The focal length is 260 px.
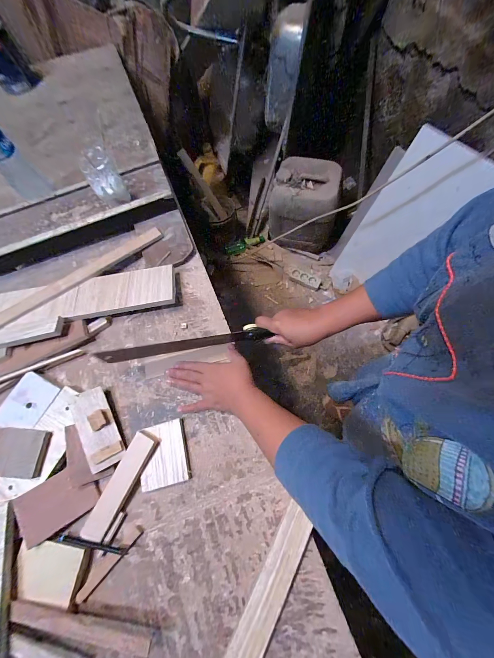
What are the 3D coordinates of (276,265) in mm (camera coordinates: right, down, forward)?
(154, -327, 1324)

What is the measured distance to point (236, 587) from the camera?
366mm

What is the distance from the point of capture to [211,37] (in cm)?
92.2

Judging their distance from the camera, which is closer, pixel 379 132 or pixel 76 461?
pixel 76 461

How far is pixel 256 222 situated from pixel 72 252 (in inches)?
35.73

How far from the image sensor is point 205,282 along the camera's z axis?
542 millimetres

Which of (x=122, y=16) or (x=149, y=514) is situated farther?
(x=122, y=16)

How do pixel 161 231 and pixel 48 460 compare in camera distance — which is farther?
pixel 161 231

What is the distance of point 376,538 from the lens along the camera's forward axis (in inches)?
7.63

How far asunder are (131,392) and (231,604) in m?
0.347

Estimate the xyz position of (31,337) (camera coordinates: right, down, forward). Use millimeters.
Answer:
(-391, 15, 467)

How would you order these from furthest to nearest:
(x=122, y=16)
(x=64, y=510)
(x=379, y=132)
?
(x=379, y=132) > (x=122, y=16) > (x=64, y=510)

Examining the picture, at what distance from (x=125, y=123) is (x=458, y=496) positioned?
1.014 metres

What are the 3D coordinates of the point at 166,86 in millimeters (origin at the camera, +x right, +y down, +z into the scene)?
(-322, -965, 1020)

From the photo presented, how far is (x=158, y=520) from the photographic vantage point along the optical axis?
398 mm

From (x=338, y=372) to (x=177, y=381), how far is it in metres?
0.898

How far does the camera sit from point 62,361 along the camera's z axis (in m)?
0.501

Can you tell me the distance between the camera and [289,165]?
108.8 cm

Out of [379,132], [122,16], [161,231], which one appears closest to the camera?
[161,231]

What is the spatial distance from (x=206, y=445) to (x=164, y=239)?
0.434 m

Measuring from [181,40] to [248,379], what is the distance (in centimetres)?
126.3

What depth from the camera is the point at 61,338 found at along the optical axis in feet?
1.580

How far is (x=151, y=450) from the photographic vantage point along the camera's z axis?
1.365 feet
